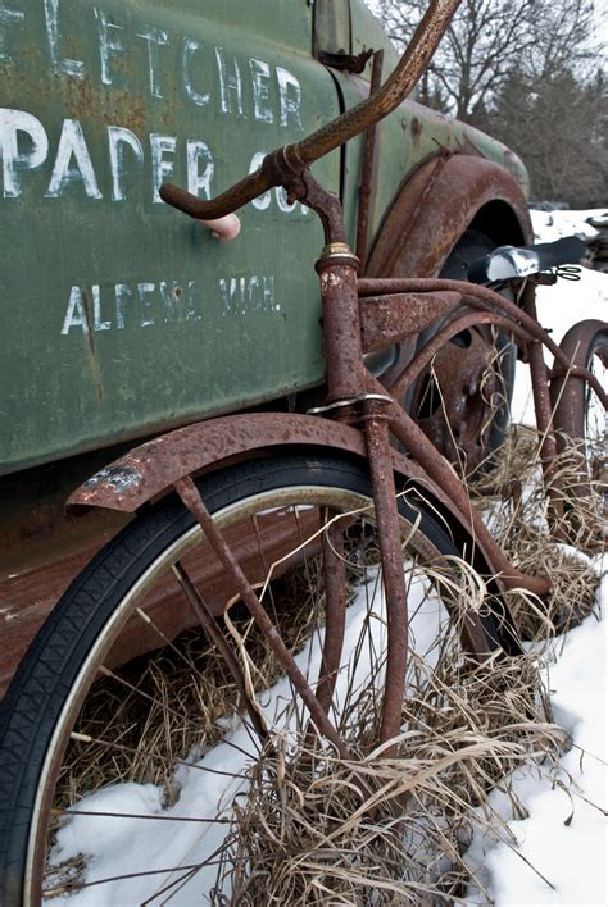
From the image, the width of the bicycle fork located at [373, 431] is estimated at 9 centimetres.
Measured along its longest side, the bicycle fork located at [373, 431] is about 67 centimetres.
